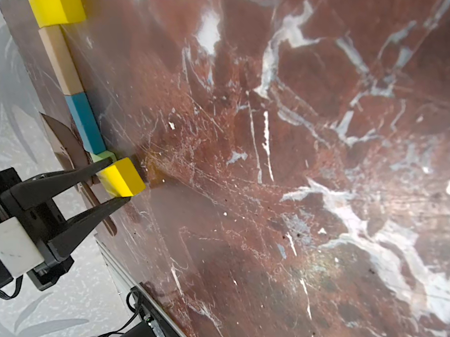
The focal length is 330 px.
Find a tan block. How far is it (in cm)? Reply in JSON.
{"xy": [51, 34], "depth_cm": 31.1}
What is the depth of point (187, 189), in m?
0.242
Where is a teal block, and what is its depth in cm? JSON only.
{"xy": [77, 104], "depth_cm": 34.0}
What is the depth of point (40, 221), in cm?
29.6
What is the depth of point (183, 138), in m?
0.215
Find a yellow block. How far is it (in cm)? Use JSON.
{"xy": [123, 183], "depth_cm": 30.1}
